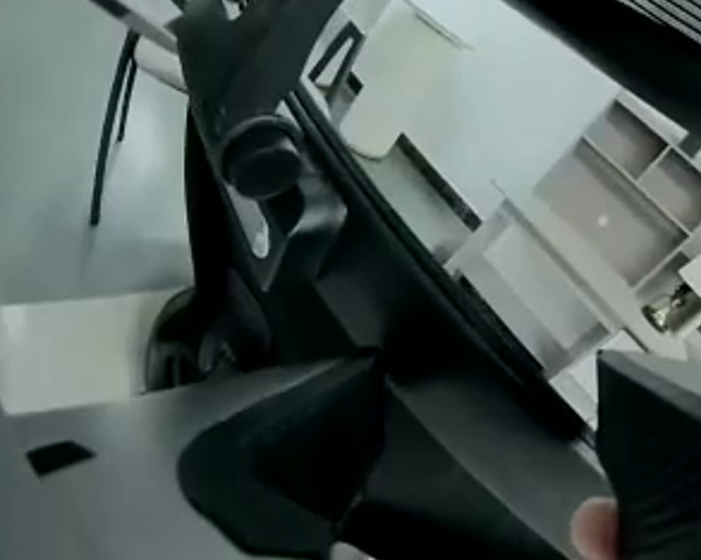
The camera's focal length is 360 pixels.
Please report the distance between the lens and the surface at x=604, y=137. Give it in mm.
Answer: 1150mm
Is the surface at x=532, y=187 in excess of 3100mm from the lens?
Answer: No
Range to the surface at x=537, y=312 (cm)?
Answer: 150.3cm
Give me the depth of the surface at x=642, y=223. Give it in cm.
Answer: 113.0cm
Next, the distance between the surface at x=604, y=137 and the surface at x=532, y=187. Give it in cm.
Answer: 39.0cm
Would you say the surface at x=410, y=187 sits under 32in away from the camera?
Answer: No
